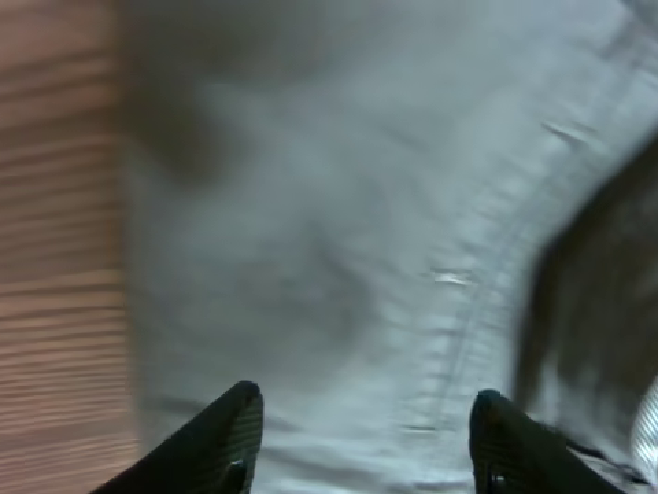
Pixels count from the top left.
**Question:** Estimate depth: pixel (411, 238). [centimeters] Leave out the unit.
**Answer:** 20

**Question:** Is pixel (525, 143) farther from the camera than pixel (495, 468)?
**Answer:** yes

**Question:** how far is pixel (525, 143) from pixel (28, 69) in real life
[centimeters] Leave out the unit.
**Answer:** 19

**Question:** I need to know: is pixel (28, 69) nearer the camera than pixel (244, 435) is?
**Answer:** no

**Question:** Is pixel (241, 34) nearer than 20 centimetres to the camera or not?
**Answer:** yes

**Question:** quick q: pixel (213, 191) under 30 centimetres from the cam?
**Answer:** yes

